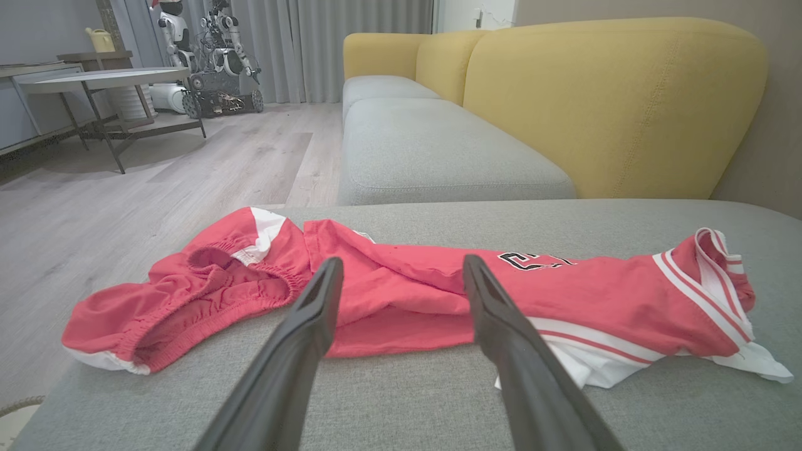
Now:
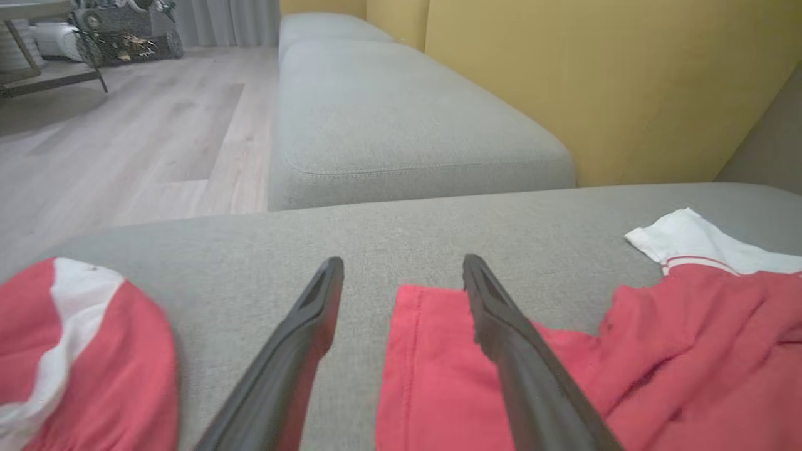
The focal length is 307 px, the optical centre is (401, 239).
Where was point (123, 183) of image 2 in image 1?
[221, 204]
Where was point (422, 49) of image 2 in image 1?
[461, 103]
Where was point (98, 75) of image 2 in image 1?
[200, 124]
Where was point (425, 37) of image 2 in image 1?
[463, 95]
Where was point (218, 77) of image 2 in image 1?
[291, 127]
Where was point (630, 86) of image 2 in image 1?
[613, 127]
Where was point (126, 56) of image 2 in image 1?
[219, 110]
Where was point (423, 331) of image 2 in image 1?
[432, 247]
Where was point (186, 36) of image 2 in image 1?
[266, 94]
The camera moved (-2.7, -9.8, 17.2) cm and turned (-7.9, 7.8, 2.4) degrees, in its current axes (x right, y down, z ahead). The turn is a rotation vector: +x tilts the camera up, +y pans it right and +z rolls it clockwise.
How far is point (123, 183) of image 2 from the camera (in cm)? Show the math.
Same point in image 1: (221, 204)
Lens distortion: too large to triangulate
Estimated depth: about 97.2 cm
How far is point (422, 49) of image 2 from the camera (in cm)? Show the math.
Same point in image 1: (461, 103)
Lens distortion: small
With the camera's turn undone = (461, 103) rotated by (7.9, -7.8, -2.4) degrees = (414, 50)
Disparity in x = 414 - 422 = -8 px, too small to triangulate
Estimated depth: about 135.4 cm
